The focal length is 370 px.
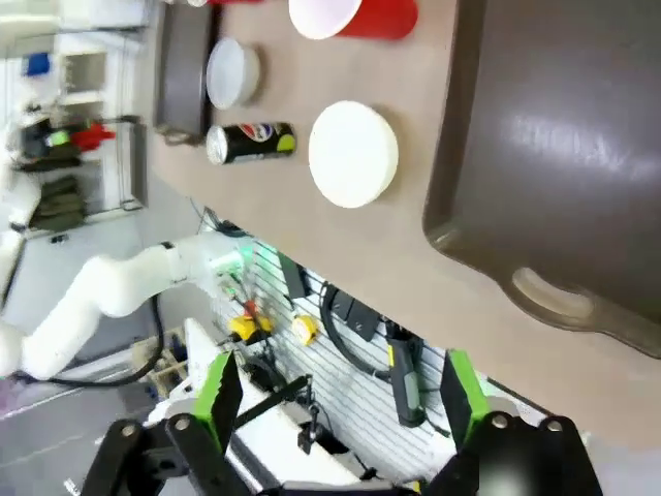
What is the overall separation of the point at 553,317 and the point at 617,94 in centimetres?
19.9

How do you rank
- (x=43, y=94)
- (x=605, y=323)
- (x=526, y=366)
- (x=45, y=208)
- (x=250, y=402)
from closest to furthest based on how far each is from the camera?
(x=605, y=323)
(x=526, y=366)
(x=250, y=402)
(x=43, y=94)
(x=45, y=208)

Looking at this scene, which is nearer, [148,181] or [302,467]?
[302,467]

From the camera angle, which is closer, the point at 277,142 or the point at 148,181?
the point at 277,142

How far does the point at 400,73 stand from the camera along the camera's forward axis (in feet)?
1.200

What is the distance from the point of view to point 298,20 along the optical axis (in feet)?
1.018

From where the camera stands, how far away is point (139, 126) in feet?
11.851

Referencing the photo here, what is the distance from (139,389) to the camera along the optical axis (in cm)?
365.4

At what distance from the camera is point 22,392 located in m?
3.040

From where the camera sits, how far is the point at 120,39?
299.8 cm

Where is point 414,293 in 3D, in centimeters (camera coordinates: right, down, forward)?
(9.7, 4.5, 42.8)

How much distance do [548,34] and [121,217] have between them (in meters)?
4.625

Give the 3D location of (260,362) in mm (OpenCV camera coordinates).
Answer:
(-189, 286, 964)

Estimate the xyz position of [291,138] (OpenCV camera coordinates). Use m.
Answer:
(-0.055, -0.162, 0.502)

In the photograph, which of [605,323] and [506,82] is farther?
[506,82]

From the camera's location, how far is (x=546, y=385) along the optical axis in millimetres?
330

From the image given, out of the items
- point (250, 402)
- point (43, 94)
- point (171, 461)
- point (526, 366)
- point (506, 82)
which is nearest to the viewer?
point (171, 461)

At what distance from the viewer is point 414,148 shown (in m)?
0.380

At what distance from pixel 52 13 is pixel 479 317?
4.286 metres

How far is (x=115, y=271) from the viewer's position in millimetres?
733

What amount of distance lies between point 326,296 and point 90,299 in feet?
1.726

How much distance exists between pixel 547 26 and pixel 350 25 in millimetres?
174

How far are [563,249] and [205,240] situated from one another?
827mm
